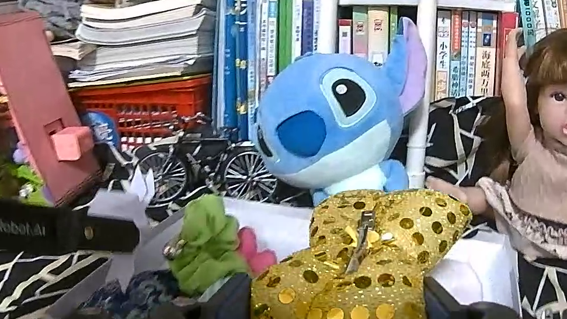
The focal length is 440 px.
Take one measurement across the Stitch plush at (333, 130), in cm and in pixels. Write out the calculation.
Real size ≈ 16.1 cm
Edge pixels: (262, 157), (421, 97)
Apparent size = sqrt((421 - 262)^2 + (157 - 97)^2) = 170 px
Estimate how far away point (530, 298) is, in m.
0.32
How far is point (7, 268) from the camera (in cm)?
32.9
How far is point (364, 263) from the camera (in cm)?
14.7
